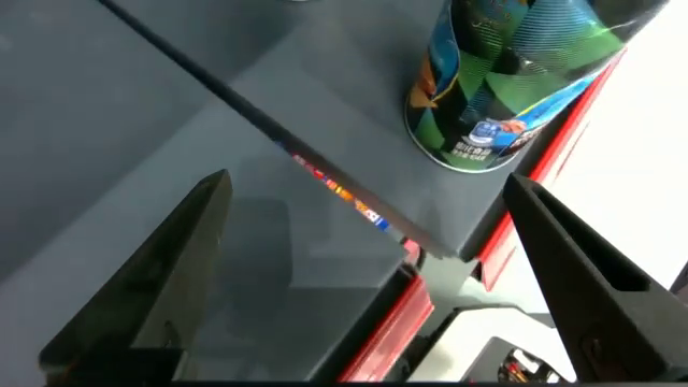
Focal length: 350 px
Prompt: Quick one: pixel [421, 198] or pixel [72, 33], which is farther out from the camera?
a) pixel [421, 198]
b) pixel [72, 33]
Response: b) pixel [72, 33]

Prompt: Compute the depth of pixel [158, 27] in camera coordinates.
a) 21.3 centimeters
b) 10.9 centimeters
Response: a) 21.3 centimeters

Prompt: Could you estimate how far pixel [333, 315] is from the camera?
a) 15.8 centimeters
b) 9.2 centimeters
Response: a) 15.8 centimeters

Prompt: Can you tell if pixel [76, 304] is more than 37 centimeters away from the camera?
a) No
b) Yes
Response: a) No

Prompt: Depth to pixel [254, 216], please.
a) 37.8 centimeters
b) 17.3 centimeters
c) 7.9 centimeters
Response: b) 17.3 centimeters

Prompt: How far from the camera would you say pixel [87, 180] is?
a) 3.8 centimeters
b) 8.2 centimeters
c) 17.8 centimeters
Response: c) 17.8 centimeters

